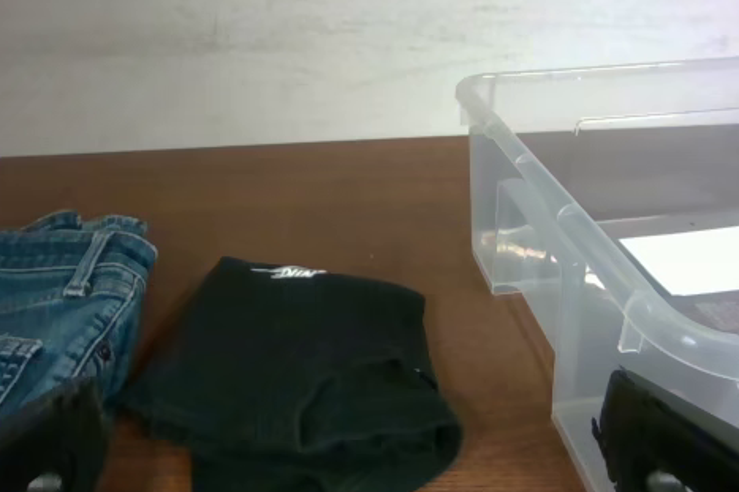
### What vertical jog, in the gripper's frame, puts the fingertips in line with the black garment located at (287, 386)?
Down 13 cm.

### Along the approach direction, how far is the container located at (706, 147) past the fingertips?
~33 cm.

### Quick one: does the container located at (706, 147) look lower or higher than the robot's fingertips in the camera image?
Higher.

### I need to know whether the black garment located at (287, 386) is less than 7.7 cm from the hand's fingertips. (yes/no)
No.

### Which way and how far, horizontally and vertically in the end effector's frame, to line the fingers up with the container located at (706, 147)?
Right 28 cm / down 6 cm.

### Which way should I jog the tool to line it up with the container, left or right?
Right.

